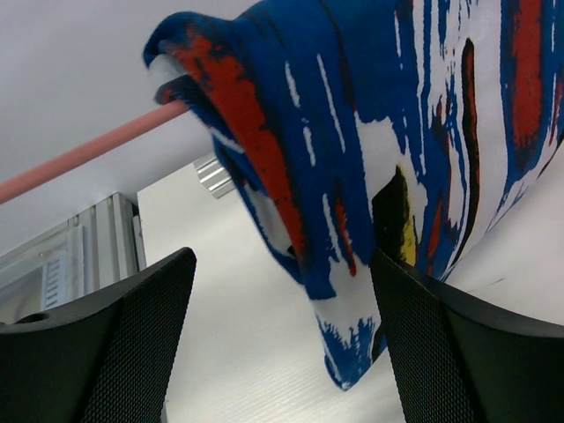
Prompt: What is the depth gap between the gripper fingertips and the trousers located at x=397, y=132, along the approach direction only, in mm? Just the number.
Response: 39

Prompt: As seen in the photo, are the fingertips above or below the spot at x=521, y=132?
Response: Below

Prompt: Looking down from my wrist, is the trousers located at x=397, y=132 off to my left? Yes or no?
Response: No

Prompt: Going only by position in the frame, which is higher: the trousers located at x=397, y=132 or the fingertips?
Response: The trousers located at x=397, y=132

